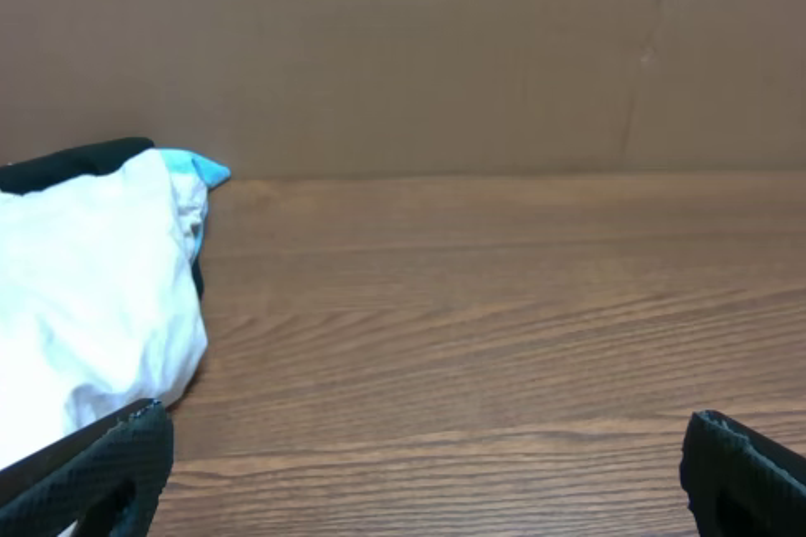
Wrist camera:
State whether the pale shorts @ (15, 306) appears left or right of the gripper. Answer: left
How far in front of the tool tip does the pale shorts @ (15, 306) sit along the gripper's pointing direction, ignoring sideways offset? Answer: approximately 0.168 meters
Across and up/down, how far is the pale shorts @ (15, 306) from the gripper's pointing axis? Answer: 0.221 meters left; 0.084 meters down
